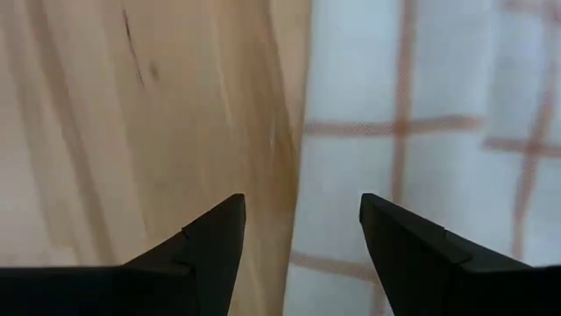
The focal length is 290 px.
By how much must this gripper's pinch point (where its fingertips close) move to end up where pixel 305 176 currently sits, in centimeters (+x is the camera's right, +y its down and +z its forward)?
(0.4, -0.9, 4.3)

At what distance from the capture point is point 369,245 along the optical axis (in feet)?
0.320

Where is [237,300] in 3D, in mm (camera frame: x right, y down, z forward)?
(-24, 80, 161)

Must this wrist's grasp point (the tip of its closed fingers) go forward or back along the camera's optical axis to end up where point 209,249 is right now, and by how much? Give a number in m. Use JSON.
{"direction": "back", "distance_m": 0.043}

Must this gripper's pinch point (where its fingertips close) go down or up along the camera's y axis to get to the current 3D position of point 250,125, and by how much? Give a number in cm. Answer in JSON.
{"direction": "up", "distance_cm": 3.7}

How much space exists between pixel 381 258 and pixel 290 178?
7.2 cm

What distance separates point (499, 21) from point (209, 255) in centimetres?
17.2

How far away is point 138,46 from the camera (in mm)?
152

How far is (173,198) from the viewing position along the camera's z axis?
0.158 m

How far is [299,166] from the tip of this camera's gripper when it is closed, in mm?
45

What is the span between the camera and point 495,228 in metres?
0.148

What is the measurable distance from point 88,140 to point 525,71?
23.3cm

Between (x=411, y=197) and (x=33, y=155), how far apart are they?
0.212m

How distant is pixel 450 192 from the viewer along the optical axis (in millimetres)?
148

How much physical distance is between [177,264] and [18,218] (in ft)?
0.561

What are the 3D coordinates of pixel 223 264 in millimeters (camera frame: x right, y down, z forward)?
(-15, 28, 76)

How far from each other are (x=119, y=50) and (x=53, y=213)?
0.101 meters

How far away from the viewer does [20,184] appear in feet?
0.534

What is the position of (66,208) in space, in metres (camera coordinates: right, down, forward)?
(-0.123, 0.028, 0.162)

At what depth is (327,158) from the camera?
0.495ft

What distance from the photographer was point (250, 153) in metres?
0.153

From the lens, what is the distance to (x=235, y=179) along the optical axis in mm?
155
